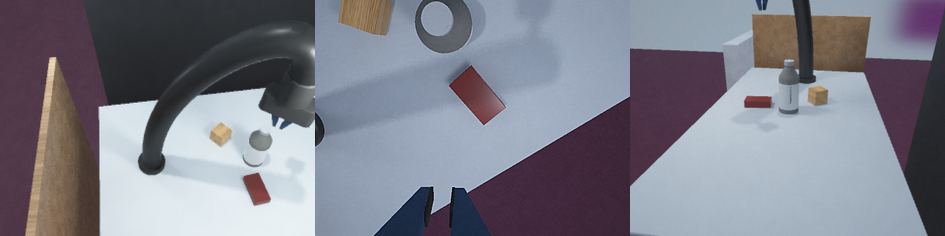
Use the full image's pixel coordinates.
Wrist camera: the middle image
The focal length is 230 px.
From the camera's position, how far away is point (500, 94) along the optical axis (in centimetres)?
41.5

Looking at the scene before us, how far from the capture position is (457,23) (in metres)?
0.248

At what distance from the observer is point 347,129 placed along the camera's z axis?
43.6 cm

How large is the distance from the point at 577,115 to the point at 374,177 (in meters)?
0.408

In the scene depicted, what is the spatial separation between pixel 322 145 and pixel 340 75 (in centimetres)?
14.6

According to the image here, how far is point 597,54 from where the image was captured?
395 millimetres

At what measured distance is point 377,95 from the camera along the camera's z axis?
16.41 inches

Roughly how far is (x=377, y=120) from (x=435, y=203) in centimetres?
20.6

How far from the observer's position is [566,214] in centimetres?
149.6

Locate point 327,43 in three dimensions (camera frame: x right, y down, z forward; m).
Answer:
(-0.243, -0.124, 0.391)

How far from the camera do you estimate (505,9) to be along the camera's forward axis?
0.375 metres

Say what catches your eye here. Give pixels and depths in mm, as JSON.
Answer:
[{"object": "bottle", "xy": [443, 22], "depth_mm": 224}, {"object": "block", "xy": [477, 95], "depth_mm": 391}, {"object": "cube", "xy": [364, 11], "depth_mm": 329}]

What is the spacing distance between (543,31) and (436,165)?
0.307 metres

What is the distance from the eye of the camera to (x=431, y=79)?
1.339 feet

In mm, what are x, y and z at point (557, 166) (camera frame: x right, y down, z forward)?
(506, 290, 1394)

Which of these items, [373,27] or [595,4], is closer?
[373,27]
